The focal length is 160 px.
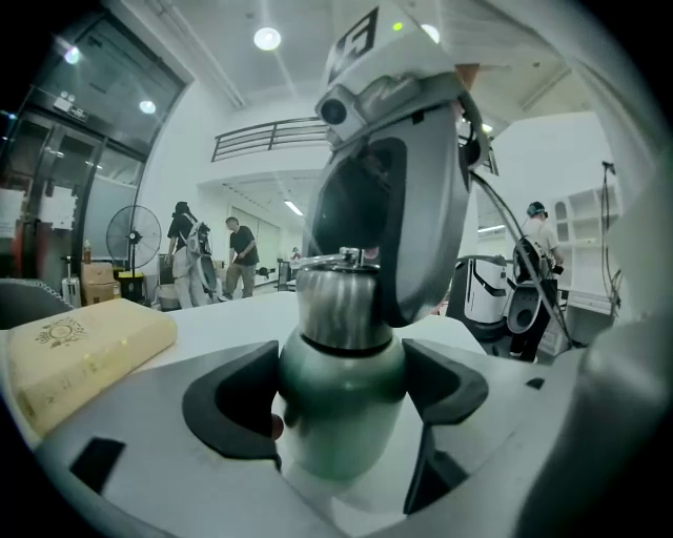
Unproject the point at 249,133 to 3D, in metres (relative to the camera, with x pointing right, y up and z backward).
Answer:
(-1.906, 2.828, -2.480)

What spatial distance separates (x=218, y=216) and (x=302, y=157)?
2.54 metres

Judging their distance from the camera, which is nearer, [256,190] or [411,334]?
[411,334]

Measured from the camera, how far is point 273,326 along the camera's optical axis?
283mm

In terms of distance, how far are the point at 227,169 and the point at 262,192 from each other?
4.501 ft

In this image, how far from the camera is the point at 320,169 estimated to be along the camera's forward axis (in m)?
2.32

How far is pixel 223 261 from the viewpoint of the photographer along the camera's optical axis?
3.48 meters

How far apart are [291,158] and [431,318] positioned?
3001 mm

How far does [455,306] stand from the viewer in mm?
1851

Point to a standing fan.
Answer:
[131,236]

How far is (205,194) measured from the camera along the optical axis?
2.69 m

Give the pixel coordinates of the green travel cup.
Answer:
(342,405)

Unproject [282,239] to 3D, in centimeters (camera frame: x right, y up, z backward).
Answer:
(-192.1, 95.5, -504.8)

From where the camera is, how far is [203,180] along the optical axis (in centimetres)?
245.7

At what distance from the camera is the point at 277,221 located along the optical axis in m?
5.02

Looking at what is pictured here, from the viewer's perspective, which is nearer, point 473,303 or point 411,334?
point 411,334

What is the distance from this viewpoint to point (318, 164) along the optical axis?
2306 mm

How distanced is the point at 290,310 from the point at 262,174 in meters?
3.03

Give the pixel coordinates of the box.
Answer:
(74, 352)

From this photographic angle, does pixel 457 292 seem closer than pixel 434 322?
No
